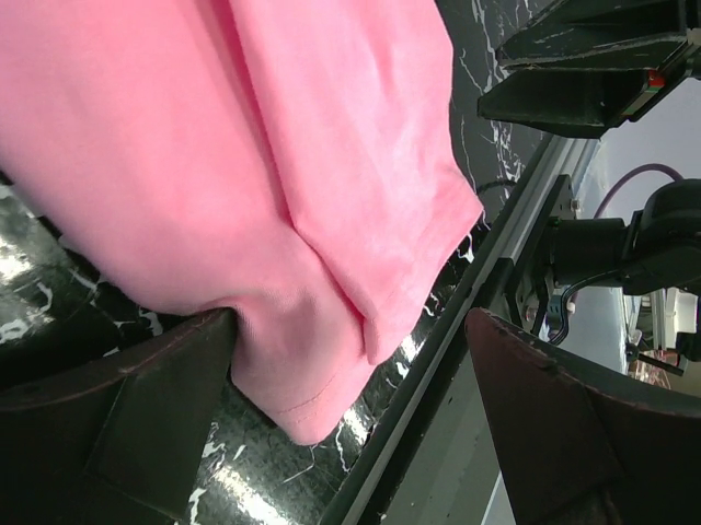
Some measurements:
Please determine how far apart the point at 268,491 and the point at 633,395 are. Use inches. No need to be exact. It comes to 6 inches.
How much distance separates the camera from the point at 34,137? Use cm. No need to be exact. About 10 centimetres.
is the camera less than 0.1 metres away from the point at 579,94 no
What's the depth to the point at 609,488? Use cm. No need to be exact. The point at 609,488 sits about 7 centimetres away.
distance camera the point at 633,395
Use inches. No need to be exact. It's roughly 3 inches from the lens.
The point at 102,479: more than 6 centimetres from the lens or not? yes
